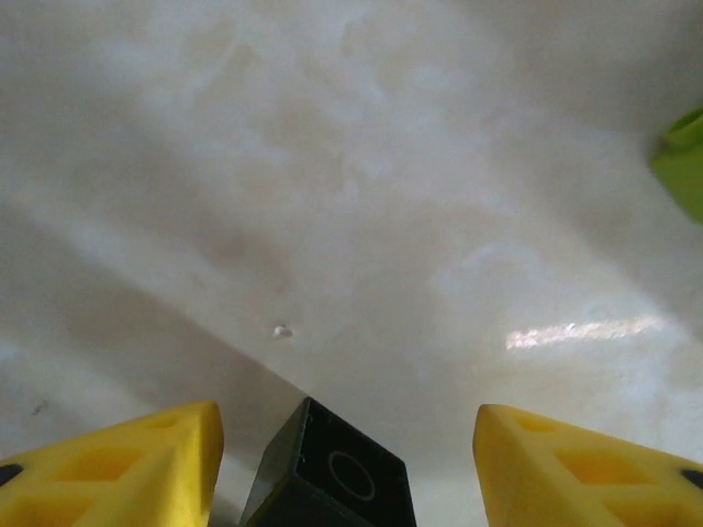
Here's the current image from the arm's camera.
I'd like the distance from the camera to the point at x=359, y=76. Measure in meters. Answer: 0.096 m
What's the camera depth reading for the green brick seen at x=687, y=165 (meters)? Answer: 0.087 m
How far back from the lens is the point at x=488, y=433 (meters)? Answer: 0.086 m
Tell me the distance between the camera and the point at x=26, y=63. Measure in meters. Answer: 0.097 m
